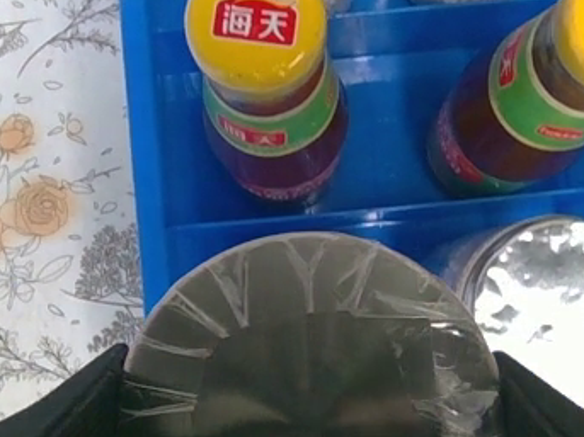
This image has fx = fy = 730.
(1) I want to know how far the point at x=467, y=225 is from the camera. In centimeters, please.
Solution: 31.2 cm
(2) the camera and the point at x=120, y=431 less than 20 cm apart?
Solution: yep
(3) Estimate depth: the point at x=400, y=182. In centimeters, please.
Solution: 35.9 cm
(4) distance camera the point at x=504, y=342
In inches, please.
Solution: 7.9 in
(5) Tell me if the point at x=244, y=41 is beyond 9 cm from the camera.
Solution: yep
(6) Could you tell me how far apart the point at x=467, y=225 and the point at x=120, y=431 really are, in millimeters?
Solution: 216 mm
